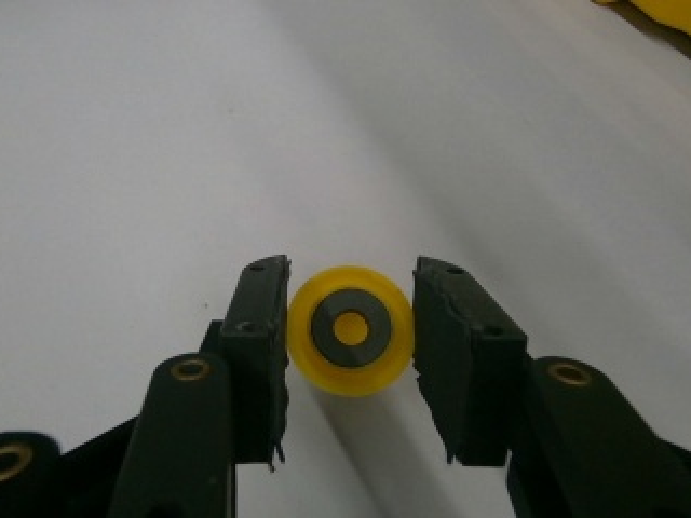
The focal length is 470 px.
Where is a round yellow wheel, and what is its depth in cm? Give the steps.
Location: (350, 311)
Edge pixels: (350, 266), (350, 396)
Size in pixels = 396 - 266 = 130 px
True size ≈ 2.4 cm
Depth = focal length · true size / size in pixels = 470 · 2.4 / 130 = 8.7 cm
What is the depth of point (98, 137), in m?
0.165
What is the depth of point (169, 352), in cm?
13.3
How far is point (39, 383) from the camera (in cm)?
13.1
